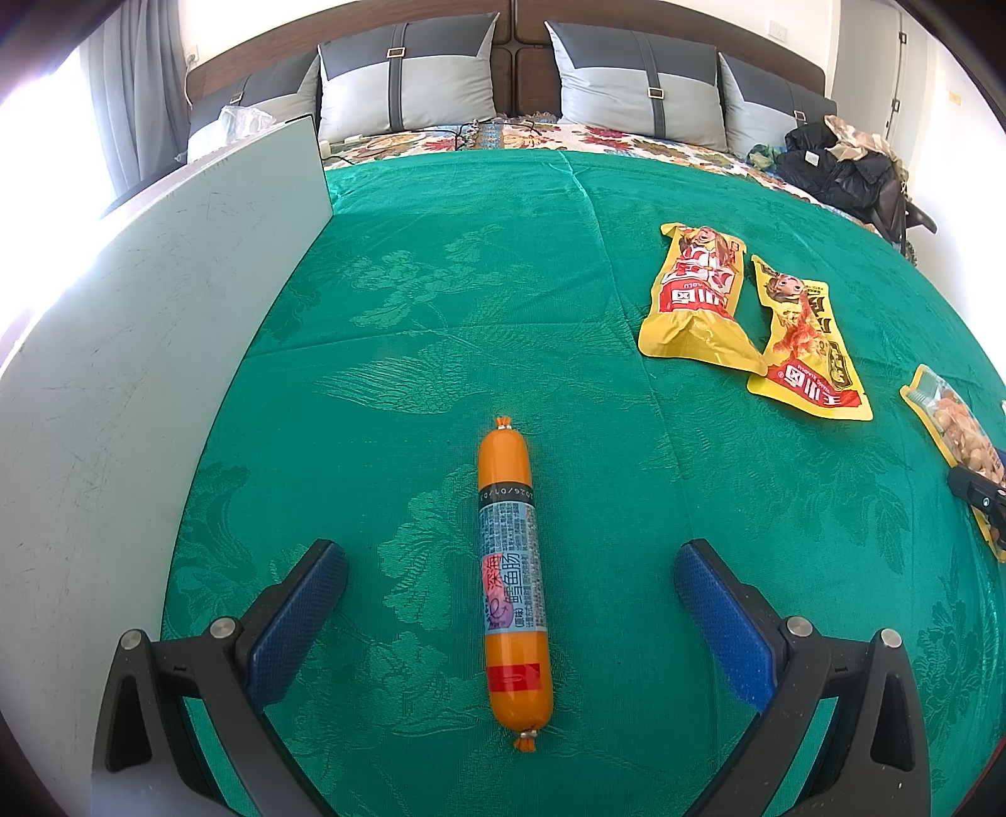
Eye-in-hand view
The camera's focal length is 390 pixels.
**Relative to the long snack packet at pixel (696, 288), is the orange sausage stick at pixel (519, 670) on the left or the right in the image? Answer in JSON.**
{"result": "left"}

**Please say whether the orange sausage stick at pixel (519, 670) is too wide for gripper fingers that open to 30 mm. Answer in JSON.**
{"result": false}

**If someone dragged the long snack packet at pixel (696, 288) to the orange sausage stick at pixel (519, 670), would that drag bring the object closer to the camera or farther from it? Answer in JSON.**
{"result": "closer"}

**The orange sausage stick at pixel (519, 670) doesn't move. Which direction in the frame, up or down, does the long snack packet at pixel (696, 288) have to travel to reach it? Answer in JSON.**
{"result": "down"}

